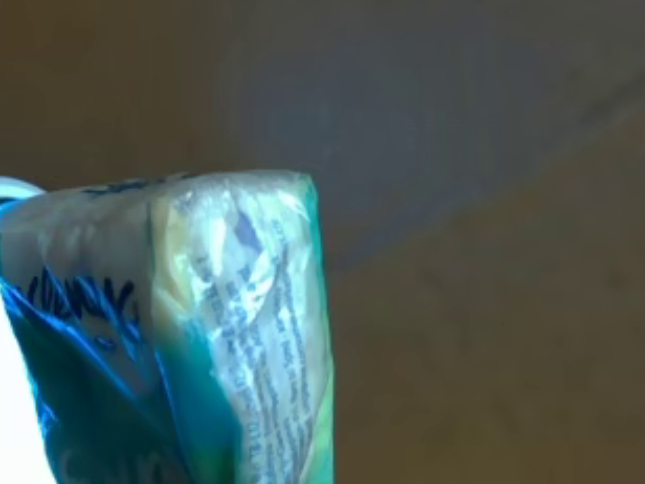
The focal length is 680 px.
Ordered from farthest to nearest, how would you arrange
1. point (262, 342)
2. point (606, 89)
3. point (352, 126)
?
point (352, 126) > point (606, 89) > point (262, 342)

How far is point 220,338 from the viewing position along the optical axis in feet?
0.263

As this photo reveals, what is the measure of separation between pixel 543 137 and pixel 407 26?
0.167ft

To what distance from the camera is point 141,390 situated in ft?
0.278

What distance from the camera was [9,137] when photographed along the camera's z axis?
252 millimetres

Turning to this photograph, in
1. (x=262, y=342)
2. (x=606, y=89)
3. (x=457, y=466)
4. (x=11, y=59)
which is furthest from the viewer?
(x=457, y=466)

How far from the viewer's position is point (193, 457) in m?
0.080

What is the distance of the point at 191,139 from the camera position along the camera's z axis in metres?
0.233

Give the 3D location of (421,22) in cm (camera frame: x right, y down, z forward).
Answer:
(2.8, -6.2, 20.0)

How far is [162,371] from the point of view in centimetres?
8.0

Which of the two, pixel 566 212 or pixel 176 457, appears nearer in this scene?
pixel 176 457

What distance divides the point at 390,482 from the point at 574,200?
0.442ft

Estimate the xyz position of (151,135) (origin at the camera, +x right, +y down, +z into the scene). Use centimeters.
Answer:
(-6.0, -3.7, 23.6)

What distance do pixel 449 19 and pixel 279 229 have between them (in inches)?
5.11

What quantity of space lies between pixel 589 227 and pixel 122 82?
158 mm

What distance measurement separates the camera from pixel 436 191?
21.9 centimetres

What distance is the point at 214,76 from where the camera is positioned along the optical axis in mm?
222

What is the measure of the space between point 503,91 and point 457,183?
0.100 feet

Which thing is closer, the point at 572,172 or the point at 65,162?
the point at 572,172

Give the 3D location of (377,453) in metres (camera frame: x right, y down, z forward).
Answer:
(0.022, 0.084, 0.267)

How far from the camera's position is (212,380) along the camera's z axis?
79 millimetres

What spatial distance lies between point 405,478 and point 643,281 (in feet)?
0.388

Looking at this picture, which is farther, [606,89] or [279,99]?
[279,99]
